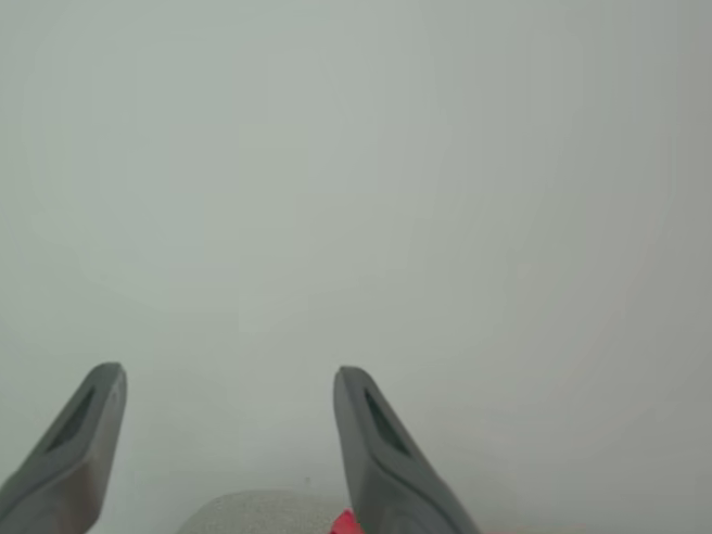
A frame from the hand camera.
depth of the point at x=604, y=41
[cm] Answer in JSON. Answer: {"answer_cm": 51.6}
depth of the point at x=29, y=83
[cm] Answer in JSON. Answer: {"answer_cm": 46.7}
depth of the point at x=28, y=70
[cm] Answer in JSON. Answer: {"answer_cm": 46.5}
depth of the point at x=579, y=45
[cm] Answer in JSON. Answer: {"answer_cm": 51.4}
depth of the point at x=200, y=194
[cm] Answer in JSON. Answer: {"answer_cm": 51.3}
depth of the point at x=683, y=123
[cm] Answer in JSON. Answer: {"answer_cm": 54.0}
